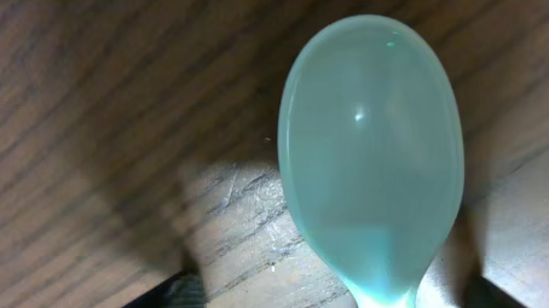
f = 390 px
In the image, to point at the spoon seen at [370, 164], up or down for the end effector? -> up
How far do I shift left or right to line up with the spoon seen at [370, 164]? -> right: 0.3 inches
